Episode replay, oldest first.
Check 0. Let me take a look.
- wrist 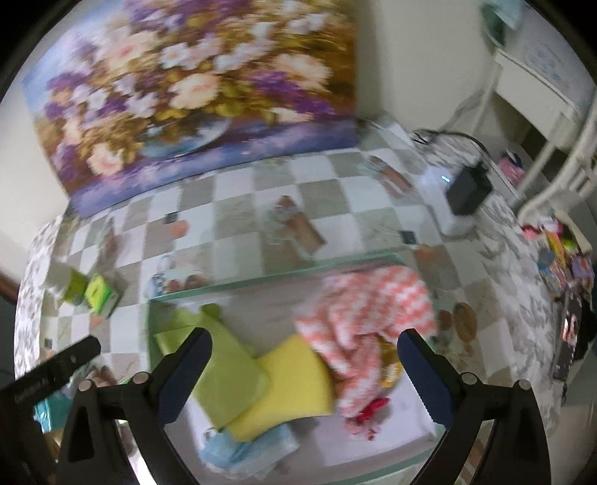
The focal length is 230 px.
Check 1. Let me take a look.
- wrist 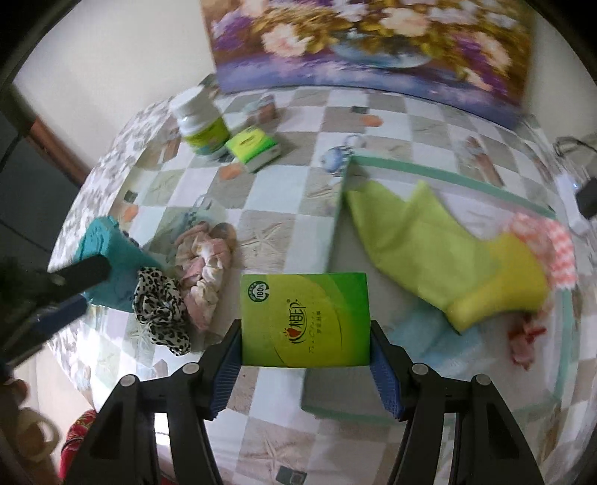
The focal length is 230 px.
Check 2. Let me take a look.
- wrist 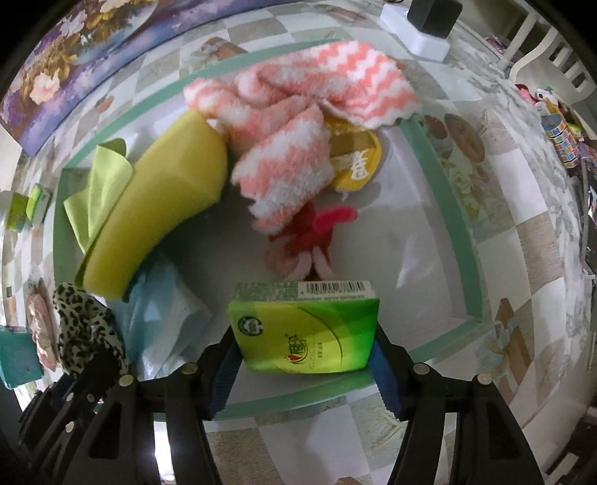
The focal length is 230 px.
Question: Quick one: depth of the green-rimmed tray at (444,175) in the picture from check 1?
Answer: About 19.2 cm from the camera.

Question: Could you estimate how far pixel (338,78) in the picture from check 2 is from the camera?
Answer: Estimated at 11.2 cm.

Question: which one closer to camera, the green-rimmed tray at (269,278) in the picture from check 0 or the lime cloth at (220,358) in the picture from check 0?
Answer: The lime cloth, by the look of it.

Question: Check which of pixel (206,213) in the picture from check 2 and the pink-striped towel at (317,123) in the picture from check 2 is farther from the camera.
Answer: Pixel (206,213) in the picture from check 2 is deeper.

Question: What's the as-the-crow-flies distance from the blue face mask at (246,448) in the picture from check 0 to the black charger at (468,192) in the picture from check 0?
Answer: 38.1 cm

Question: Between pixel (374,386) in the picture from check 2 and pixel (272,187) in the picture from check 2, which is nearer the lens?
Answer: That would be pixel (272,187) in the picture from check 2.

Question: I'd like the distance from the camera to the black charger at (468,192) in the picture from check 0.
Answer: It's about 22.2 cm away.

